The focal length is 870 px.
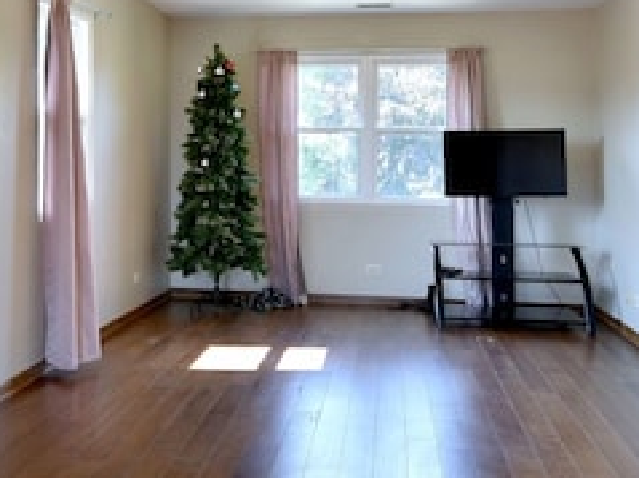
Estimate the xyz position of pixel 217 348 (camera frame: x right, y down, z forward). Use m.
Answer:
(-0.69, 0.71, 5.81)

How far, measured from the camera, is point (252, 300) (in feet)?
24.4

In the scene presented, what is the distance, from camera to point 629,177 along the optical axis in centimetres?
649

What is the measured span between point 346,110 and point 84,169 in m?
3.23

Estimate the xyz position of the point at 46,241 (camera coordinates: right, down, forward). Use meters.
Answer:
(-1.52, 0.01, 4.74)

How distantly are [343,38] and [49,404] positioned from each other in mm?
4380

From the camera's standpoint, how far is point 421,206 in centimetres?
765

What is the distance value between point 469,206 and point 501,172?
1.72 feet

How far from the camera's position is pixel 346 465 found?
12.1ft

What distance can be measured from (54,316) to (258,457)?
1.71 meters

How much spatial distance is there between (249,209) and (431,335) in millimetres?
1793

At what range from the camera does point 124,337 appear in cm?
606

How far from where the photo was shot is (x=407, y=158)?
302 inches

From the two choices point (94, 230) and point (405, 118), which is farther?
point (405, 118)

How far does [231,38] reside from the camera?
7593 mm

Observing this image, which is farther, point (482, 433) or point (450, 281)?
point (450, 281)

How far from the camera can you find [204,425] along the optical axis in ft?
13.6

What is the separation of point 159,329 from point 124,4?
7.97 feet

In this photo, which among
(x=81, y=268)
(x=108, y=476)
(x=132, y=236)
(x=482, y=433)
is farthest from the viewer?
(x=132, y=236)

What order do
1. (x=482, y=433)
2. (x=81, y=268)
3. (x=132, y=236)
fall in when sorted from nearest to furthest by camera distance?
(x=482, y=433), (x=81, y=268), (x=132, y=236)

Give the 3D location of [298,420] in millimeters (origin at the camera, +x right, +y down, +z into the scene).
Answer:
(-117, 852, 4274)

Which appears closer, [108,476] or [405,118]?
[108,476]

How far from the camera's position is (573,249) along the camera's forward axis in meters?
7.06
